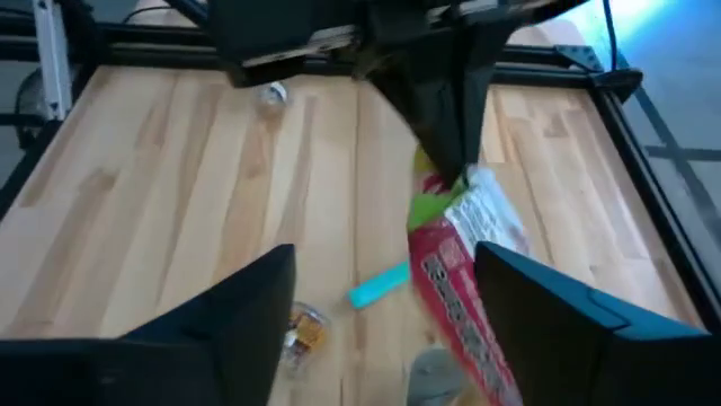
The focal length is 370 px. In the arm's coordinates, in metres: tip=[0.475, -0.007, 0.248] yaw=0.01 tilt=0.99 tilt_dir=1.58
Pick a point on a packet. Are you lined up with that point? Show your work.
Packet: at (462, 271)
Where the gripper would land if it went straight down: (367, 392)
Gap right in the picture ≈ 0.033 m
Gap up in the picture ≈ 0.015 m
Picture right, in the arm's axes = (cos(yaw), sin(yaw)) = (cos(0.01), sin(0.01)) = (1.000, 0.010)
Picture up, in the arm's axes = (-sin(yaw), cos(yaw)) = (-0.010, 1.000)
Move = gap right × picture right + gap up × picture up = 0.033 × (1.000, 0.010) + 0.015 × (-0.010, 1.000) = (0.033, 0.015) m
Target = tip + move = (0.475, -0.007) + (0.033, 0.015) = (0.508, 0.008) m
Distance to move = √(0.033² + 0.015²) = 0.036 m
Lined up (within 0.02 m)? 0.036 ≥ 0.02, so no
